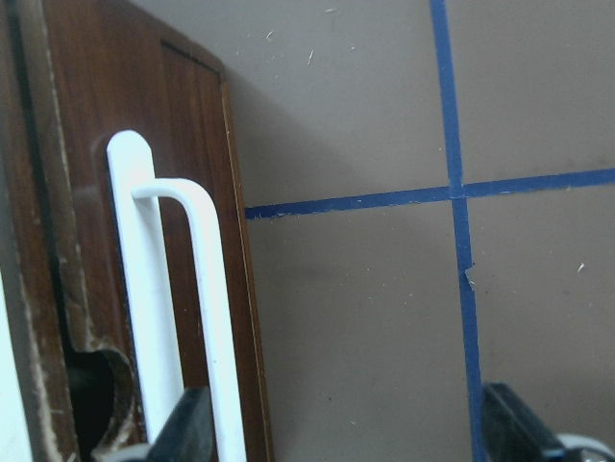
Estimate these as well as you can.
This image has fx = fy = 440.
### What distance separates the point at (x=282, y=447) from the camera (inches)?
14.2in

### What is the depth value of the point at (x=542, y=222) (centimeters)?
29.8cm

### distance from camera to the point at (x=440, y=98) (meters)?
0.304m

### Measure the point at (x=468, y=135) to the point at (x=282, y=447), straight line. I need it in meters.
0.280m

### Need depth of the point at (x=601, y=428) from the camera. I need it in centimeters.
30.2cm

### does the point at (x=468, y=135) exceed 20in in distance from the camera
No

